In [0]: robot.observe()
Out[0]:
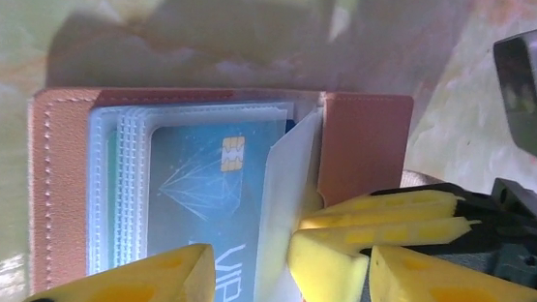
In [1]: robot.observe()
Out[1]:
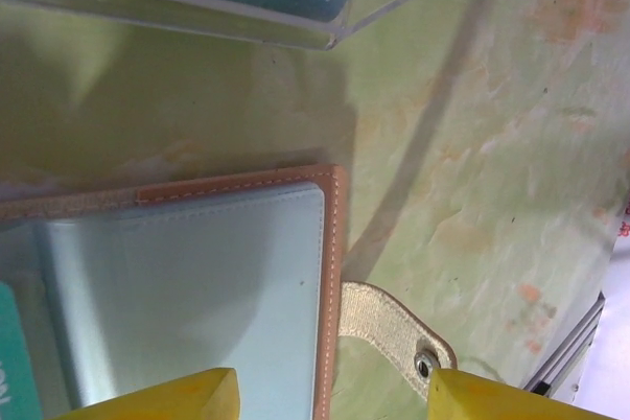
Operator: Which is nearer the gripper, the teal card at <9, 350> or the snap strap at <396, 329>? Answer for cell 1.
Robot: The snap strap.
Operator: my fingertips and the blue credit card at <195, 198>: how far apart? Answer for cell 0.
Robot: 3.5 cm.
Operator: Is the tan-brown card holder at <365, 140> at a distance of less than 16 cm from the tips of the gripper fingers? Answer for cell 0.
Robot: Yes.
